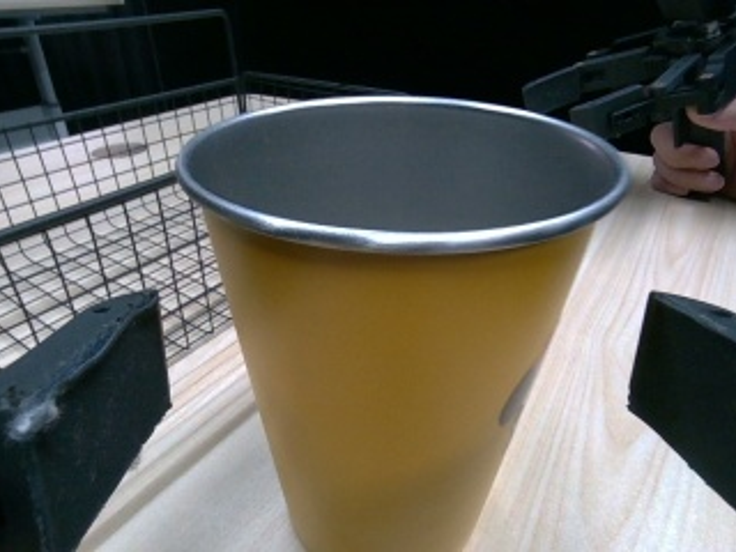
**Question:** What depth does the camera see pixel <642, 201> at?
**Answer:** 14.3 inches

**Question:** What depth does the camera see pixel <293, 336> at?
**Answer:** 3.3 inches

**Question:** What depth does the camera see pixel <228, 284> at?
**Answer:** 3.6 inches

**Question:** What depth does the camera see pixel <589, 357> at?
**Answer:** 8.6 inches

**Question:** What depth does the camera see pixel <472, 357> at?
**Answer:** 3.3 inches

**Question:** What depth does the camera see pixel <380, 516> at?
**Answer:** 4.4 inches

